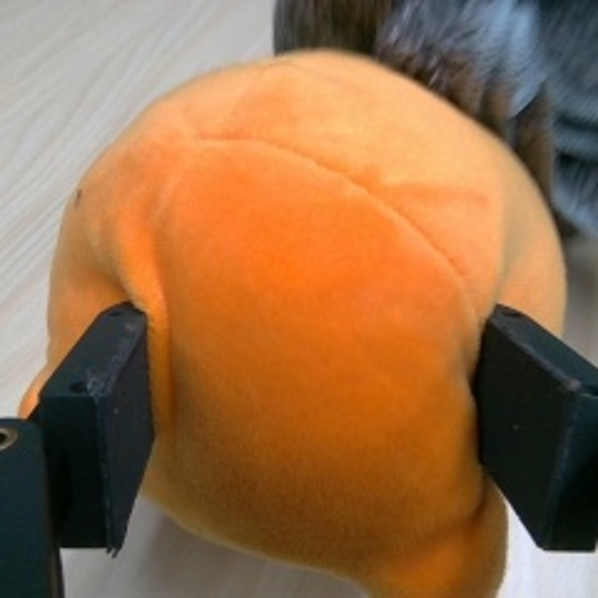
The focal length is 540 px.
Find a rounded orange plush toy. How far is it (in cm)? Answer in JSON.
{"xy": [305, 215], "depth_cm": 8.2}
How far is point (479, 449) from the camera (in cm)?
8.9
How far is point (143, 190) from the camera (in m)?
0.089
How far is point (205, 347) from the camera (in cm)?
8.3
